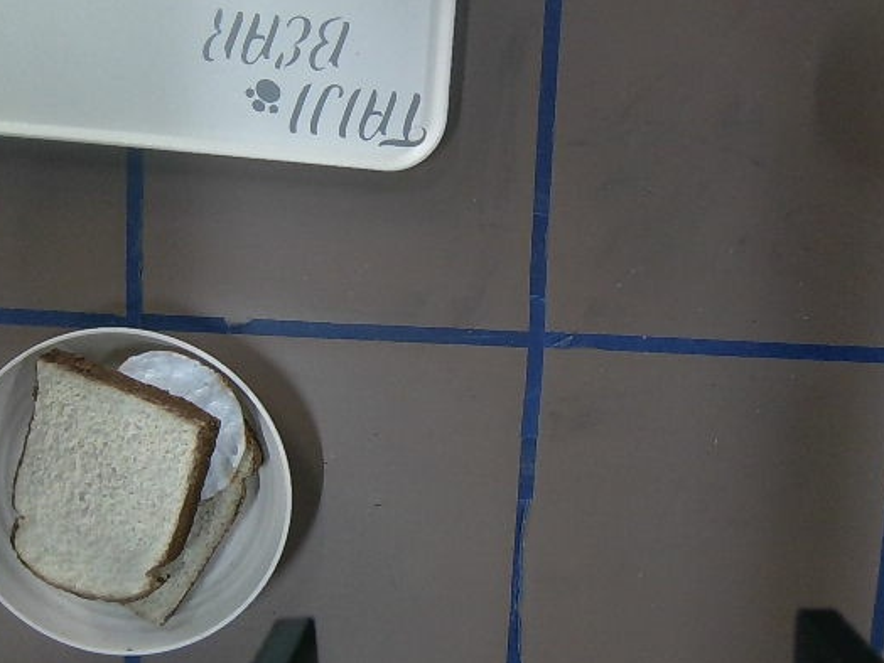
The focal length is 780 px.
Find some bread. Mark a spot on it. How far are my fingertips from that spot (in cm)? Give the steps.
Where the fingertips would meet: at (550, 630), depth ~ 16.0 cm
Bread: at (112, 469), depth ~ 44.4 cm
Forward = object depth - fingertip depth = 44.4 - 16.0 = 28.4 cm
Right of the fingertips ~ -22.7 cm
Down from the fingertips ~ 1.2 cm
Total distance = sqrt(forward**2 + right**2 + down**2) = sqrt(28.4**2 + (-22.7)**2 + 1.2**2) = 36.4 cm
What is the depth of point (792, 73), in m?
0.469
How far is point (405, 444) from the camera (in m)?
0.489
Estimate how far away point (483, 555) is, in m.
0.498
